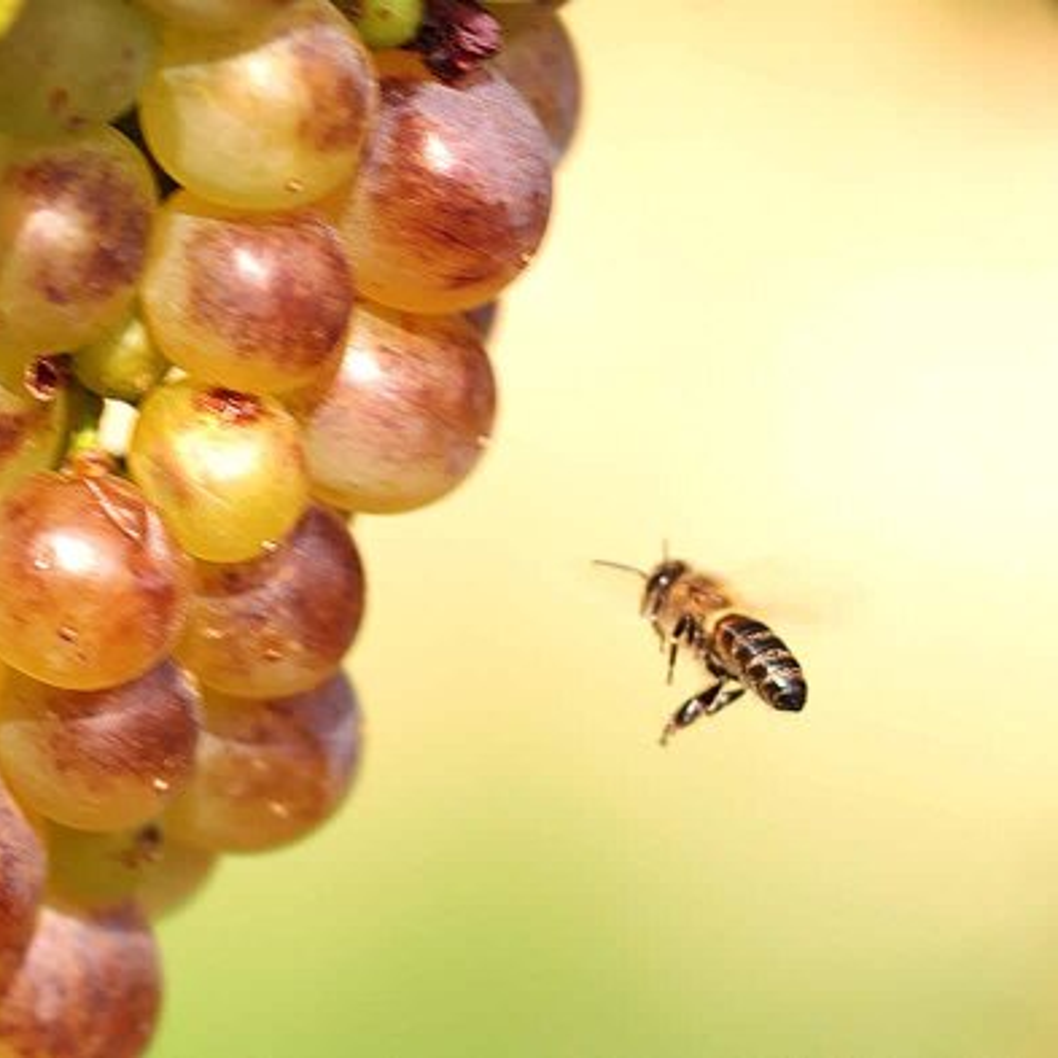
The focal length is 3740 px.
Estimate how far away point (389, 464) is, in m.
0.211
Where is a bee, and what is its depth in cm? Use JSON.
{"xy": [714, 642], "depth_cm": 26.8}
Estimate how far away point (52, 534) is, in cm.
19.8
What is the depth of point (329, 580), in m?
0.213
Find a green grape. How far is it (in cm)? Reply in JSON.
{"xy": [445, 192], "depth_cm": 20.4}
